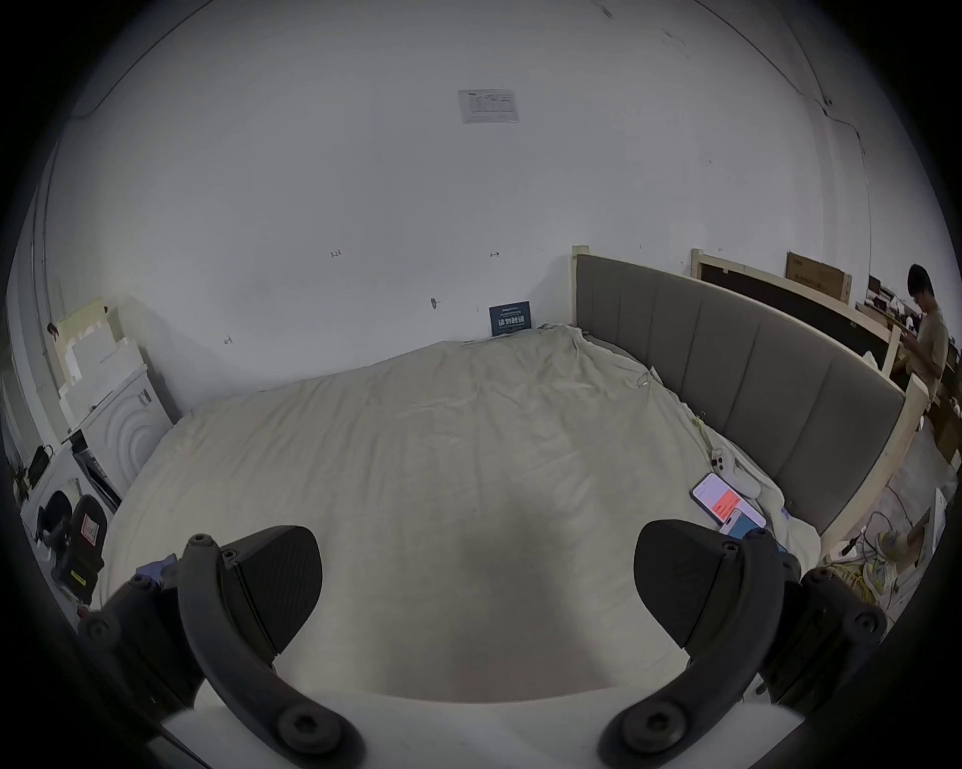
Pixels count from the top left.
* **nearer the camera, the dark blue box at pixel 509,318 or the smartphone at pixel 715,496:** The smartphone
